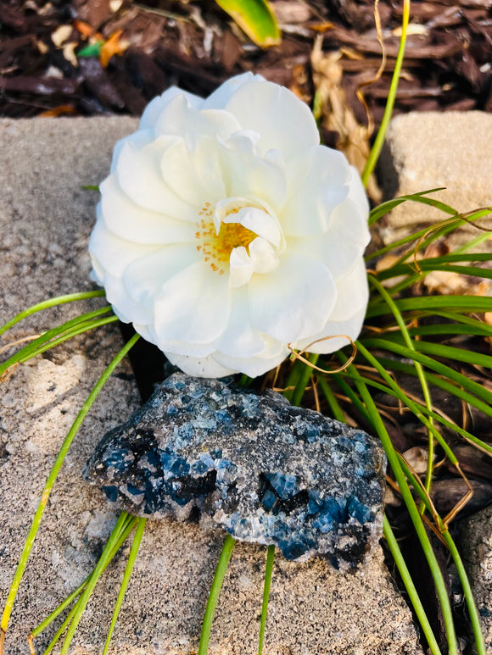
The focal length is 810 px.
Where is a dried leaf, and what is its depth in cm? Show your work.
Pixel: (340, 112)
Opposite edges: (315, 42), (377, 200)
Size in pixels = √((377 − 315)² + (200 − 42)²) = 170 px
Physical size ≈ 7.7 cm
Depth = focal length × physical size / size in pixels = 810 × 7.7 / 170 = 36.7 cm
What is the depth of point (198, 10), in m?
0.41
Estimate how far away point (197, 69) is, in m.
0.39
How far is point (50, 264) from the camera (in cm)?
28.9
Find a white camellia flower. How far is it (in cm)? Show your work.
Pixel: (232, 230)
Opposite edges: (176, 88), (278, 363)
Size in pixels = √((278 − 176)² + (363 − 88)²) = 293 px
Physical size ≈ 8.7 cm
Depth = focal length × physical size / size in pixels = 810 × 8.7 / 293 = 24.1 cm
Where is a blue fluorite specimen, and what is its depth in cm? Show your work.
Pixel: (248, 469)
Opposite edges: (105, 436), (380, 502)
Size in pixels = √((380 − 105)² + (502 − 436)²) = 283 px
Physical size ≈ 8.2 cm
Depth = focal length × physical size / size in pixels = 810 × 8.2 / 283 = 23.5 cm
